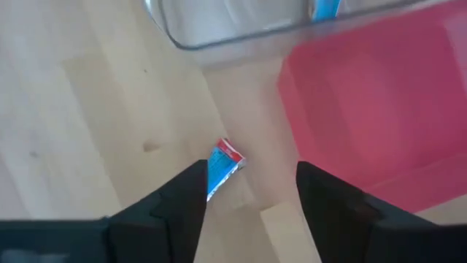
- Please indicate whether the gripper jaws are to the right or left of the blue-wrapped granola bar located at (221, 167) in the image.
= right
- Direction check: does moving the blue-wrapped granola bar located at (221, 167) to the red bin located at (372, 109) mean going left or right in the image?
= right
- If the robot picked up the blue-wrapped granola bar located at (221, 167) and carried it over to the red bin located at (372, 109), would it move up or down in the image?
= up
